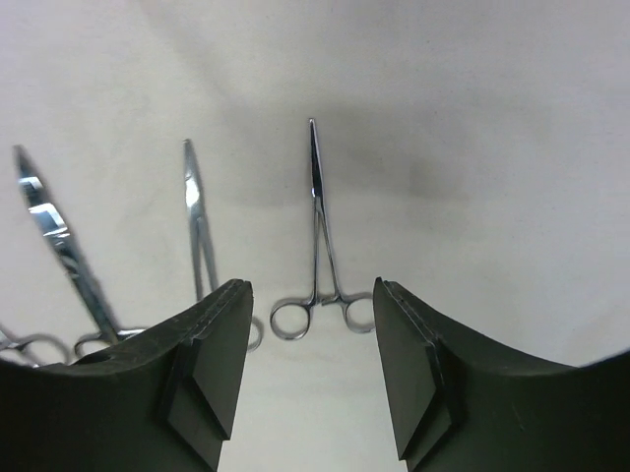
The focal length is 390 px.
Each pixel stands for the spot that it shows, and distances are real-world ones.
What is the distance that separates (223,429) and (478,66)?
0.168m

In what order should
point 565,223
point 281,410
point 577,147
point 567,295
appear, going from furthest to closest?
point 281,410, point 567,295, point 565,223, point 577,147

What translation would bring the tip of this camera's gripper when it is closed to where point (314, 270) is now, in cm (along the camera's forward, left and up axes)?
(5.8, -0.4, -0.1)

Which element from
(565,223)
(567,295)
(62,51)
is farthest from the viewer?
(567,295)

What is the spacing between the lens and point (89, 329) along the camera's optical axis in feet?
0.704

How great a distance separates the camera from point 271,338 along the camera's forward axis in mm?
228

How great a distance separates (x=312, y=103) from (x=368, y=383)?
0.589ft

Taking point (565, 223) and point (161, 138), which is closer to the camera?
point (161, 138)

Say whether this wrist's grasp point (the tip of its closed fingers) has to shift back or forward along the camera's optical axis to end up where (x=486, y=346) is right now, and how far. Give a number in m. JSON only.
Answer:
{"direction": "back", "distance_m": 0.069}

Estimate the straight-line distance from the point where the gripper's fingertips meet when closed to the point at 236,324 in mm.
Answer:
33

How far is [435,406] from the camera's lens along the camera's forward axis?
0.078 m

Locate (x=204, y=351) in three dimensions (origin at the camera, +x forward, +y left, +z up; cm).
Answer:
(9.0, 2.5, -2.7)

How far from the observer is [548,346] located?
249mm

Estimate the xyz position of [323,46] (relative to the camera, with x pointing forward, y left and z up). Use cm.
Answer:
(15.5, -0.4, 7.6)

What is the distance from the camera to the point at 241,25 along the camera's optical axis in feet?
0.490

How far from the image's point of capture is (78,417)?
1.90 inches

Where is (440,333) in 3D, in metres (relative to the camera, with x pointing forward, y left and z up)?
(0.088, -0.029, -0.023)

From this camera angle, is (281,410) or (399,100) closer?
(399,100)

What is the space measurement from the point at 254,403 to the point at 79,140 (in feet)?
0.611

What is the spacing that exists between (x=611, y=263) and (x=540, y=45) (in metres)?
0.136

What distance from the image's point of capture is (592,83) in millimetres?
170

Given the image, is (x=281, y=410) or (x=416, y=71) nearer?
(x=416, y=71)

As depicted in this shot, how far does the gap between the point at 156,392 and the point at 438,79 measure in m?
0.159

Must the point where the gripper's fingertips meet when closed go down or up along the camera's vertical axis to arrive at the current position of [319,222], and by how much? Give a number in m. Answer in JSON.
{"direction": "up", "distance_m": 0.025}

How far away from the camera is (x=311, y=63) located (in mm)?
158

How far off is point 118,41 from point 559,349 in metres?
0.298

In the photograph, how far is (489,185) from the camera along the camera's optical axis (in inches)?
7.50
